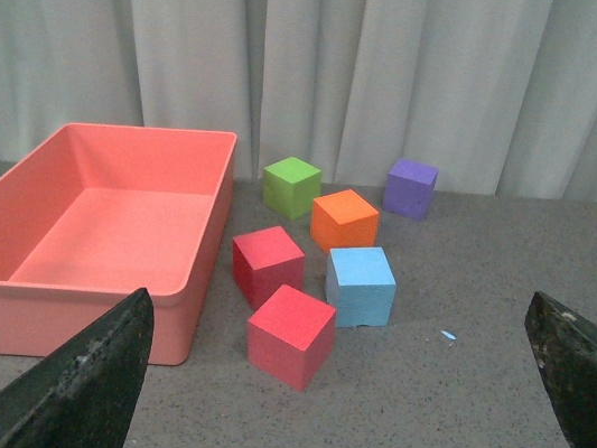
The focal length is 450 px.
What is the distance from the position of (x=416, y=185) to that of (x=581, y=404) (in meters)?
0.566

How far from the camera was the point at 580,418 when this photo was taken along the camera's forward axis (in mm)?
83

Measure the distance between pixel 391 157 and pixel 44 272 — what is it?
503 mm

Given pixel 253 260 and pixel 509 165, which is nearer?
pixel 253 260

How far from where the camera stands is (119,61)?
65.4cm

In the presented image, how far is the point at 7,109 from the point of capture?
0.713 metres

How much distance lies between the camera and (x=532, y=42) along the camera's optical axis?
594mm

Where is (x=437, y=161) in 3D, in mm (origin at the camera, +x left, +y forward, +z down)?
(-220, 709, -98)

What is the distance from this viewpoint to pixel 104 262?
0.535 metres

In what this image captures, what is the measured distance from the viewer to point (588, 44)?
0.602 metres

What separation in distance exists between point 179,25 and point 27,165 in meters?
0.273

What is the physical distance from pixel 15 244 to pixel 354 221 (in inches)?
15.53

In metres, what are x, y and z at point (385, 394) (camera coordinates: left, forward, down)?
(-0.080, 0.410, 0.157)

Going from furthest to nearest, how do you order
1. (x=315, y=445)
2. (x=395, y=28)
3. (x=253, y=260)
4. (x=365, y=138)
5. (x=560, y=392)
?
(x=365, y=138) > (x=395, y=28) > (x=253, y=260) > (x=315, y=445) > (x=560, y=392)

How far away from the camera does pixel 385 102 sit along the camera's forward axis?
64.3 centimetres

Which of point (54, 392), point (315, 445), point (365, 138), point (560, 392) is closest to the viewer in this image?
point (54, 392)

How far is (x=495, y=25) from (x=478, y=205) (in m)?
0.265

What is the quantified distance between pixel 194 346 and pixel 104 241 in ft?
0.719

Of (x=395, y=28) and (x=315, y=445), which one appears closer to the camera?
(x=315, y=445)

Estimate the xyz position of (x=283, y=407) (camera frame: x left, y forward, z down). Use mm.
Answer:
(13, 392, 161)

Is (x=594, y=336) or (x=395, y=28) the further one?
(x=395, y=28)

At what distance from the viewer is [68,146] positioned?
624 mm

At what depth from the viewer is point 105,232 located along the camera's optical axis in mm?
587
